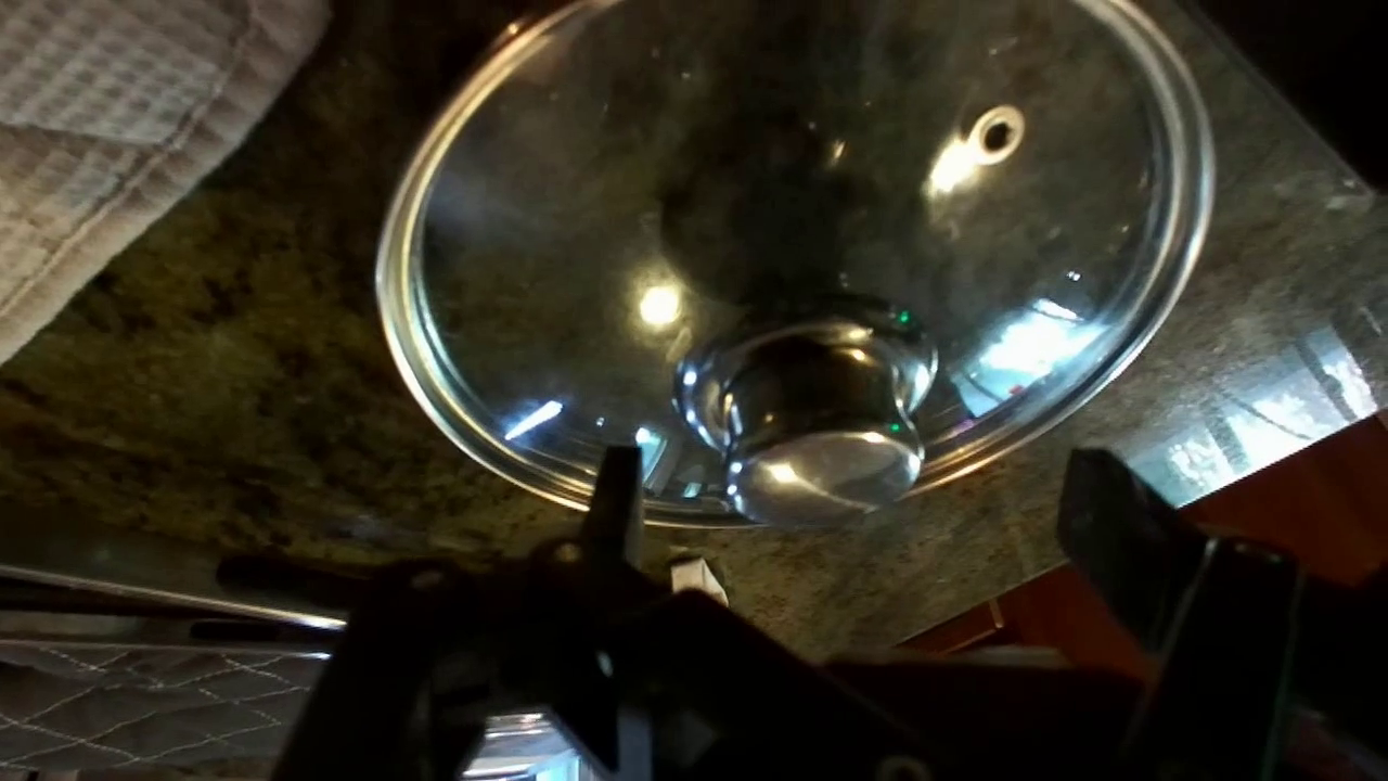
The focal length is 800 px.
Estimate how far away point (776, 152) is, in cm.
17.3
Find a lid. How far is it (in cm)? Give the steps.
Location: (793, 237)
Edges: (380, 262), (1192, 262)
Size in the image = 1192 - 380 = 812 px
Actual size ≈ 18.9 cm
Depth = focal length * actual size / size in the image = 800 * 18.9 / 812 = 18.6 cm
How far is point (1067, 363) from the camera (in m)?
0.230
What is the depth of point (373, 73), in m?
0.152
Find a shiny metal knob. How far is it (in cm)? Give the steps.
Location: (802, 394)
Edges: (797, 323), (832, 522)
Size in the image = sqrt((832 - 797)^2 + (522 - 323)^2) = 202 px
Actual size ≈ 4.6 cm
Depth = focal length * actual size / size in the image = 800 * 4.6 / 202 = 18.2 cm
